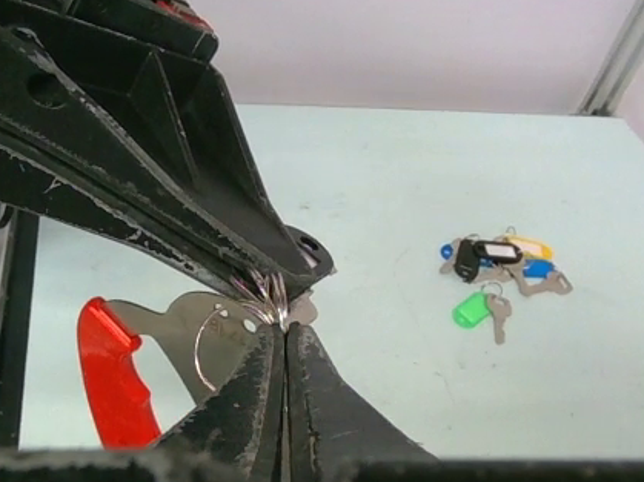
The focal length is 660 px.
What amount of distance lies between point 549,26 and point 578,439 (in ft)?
1.77

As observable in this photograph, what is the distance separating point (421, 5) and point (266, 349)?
2.393ft

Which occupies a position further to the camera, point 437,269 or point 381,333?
point 437,269

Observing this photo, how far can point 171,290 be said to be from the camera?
52.6 cm

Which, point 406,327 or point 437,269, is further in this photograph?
point 437,269

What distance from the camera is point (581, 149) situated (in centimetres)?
80.1

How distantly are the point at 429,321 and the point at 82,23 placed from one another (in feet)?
1.43

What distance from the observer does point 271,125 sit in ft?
2.36

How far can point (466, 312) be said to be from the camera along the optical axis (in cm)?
57.1

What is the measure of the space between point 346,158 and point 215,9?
0.22 meters

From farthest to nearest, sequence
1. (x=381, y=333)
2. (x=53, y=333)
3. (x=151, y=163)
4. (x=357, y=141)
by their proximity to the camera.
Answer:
1. (x=357, y=141)
2. (x=381, y=333)
3. (x=53, y=333)
4. (x=151, y=163)

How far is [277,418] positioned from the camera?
0.09 m

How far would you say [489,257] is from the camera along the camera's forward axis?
61.8cm

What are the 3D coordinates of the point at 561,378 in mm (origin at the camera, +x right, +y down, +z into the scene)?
(194, 112, 542)

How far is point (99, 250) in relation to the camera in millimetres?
544

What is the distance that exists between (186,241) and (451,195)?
1.802 ft

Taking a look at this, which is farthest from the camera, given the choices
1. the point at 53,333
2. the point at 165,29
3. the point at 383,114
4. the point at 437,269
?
the point at 383,114

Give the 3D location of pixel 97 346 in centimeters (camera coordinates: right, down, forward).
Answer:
(-6.3, 2.9, 18.1)

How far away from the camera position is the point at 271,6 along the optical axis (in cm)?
74.0

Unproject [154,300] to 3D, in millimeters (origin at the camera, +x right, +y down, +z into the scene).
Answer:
(-133, 47, 517)

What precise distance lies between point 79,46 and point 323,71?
662 millimetres

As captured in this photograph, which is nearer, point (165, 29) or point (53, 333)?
point (165, 29)

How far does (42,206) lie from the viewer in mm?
166
